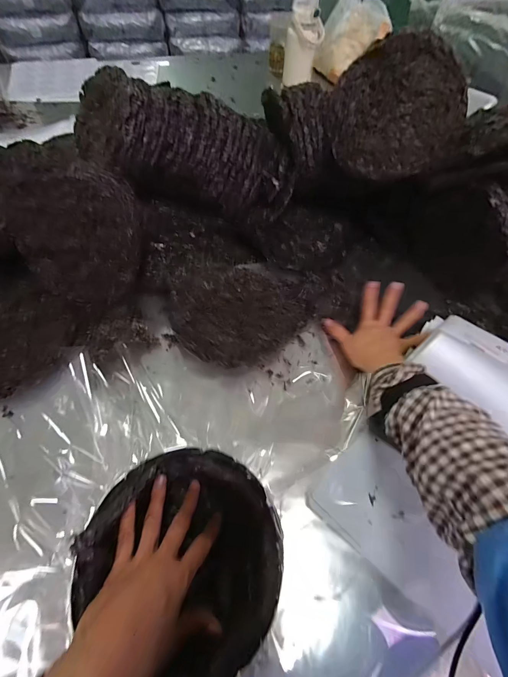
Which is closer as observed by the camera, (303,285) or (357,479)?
(357,479)

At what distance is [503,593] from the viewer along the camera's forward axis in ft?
0.671

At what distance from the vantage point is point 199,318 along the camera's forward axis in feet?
1.608

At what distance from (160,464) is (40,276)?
1.251 ft

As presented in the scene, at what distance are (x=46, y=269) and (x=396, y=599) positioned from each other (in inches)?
25.62

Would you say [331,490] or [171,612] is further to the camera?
[331,490]

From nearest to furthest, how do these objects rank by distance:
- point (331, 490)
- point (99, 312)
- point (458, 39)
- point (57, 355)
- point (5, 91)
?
point (331, 490), point (57, 355), point (99, 312), point (5, 91), point (458, 39)

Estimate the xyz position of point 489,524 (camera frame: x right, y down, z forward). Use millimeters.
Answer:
(180, 142, 234)

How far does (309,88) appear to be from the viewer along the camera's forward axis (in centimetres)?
54.6

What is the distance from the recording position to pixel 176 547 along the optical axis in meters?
0.299

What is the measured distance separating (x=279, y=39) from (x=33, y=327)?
1.270 m

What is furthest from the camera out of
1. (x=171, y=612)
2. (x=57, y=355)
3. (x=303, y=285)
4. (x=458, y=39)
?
(x=458, y=39)

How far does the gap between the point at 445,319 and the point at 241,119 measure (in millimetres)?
515

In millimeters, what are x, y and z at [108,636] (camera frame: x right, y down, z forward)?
(-107, 218, 225)

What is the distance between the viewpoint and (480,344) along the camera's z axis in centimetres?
49.7

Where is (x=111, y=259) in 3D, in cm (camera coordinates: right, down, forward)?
(-21.9, -12.1, 46.9)

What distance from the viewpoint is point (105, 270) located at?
18.91 inches

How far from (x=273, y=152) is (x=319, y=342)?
35.8 centimetres

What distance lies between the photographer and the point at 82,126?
1.735 ft

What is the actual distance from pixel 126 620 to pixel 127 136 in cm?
57.2

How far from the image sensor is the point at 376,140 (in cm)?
48.2

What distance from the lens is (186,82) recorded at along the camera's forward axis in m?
1.090

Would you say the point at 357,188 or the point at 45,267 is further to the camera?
the point at 357,188
